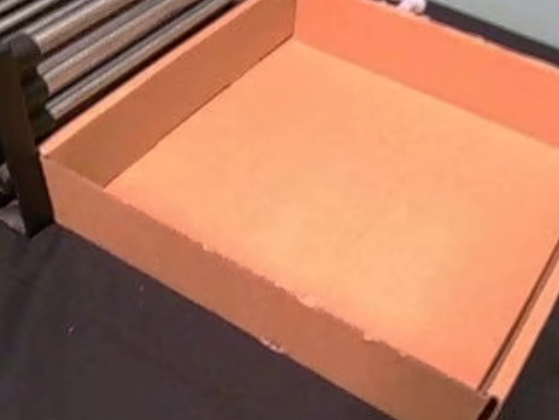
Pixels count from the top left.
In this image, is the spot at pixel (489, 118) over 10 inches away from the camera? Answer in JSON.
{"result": true}
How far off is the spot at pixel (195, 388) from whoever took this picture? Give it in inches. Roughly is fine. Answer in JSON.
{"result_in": 10}
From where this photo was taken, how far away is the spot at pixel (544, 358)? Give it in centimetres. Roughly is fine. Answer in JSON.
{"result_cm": 26}
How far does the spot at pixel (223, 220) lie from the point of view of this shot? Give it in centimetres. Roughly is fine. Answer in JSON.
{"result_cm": 31}
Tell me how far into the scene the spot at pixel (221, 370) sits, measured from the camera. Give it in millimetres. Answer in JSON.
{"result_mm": 250}
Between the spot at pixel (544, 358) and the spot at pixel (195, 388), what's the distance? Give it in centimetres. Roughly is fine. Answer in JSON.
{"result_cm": 14}
